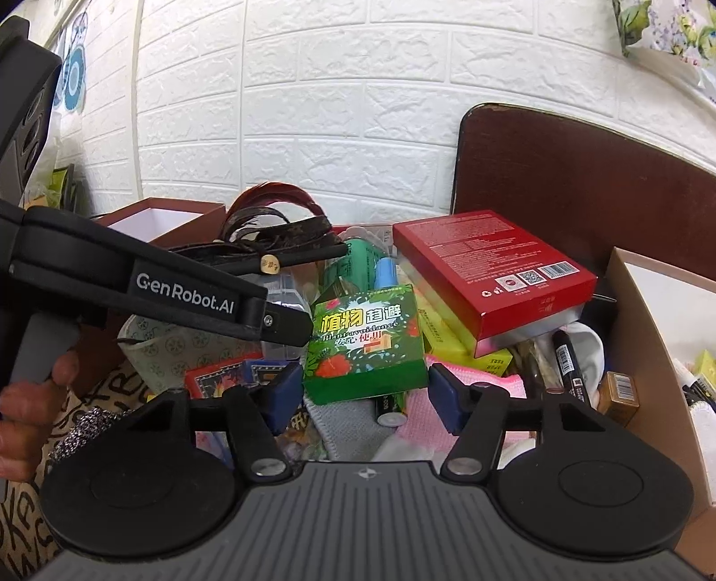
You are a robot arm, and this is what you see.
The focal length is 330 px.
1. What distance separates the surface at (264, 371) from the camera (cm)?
16.9 cm
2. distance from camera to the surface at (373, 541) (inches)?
1.5 in
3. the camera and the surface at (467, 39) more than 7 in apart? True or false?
True
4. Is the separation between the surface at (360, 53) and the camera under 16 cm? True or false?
False
